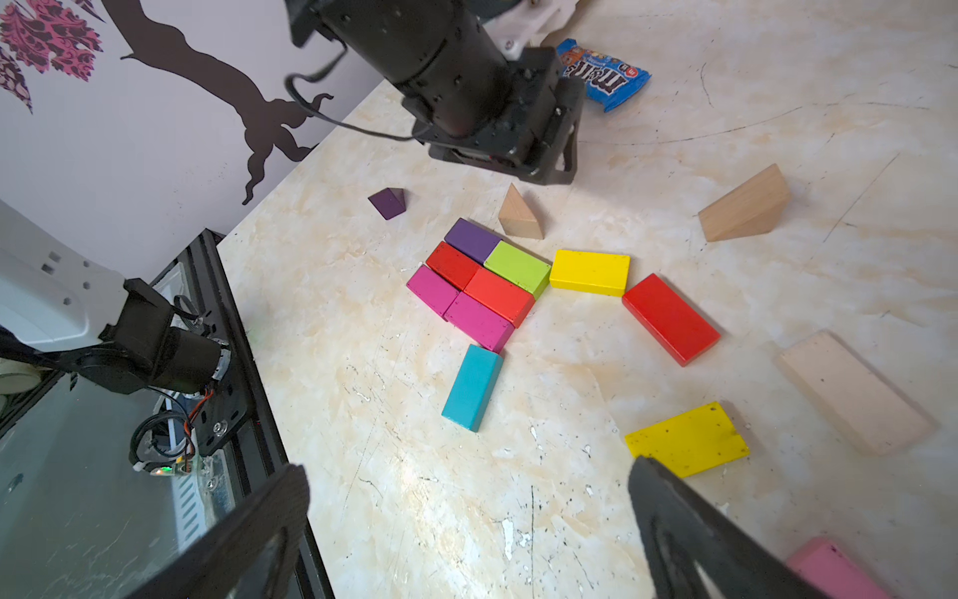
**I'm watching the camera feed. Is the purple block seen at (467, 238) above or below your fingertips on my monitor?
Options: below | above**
above

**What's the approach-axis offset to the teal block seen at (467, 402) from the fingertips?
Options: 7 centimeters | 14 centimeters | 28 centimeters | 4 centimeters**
14 centimeters

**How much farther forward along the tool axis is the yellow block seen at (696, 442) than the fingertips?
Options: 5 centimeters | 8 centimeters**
8 centimeters

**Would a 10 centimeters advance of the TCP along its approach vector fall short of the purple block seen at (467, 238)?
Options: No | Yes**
Yes

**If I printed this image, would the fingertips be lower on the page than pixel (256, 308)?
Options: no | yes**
yes

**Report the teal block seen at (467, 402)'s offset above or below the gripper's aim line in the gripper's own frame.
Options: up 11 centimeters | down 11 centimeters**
down 11 centimeters

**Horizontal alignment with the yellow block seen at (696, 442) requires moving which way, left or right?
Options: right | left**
right

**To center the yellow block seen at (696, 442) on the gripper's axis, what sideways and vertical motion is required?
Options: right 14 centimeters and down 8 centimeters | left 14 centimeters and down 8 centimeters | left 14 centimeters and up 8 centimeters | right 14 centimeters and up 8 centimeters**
right 14 centimeters and down 8 centimeters

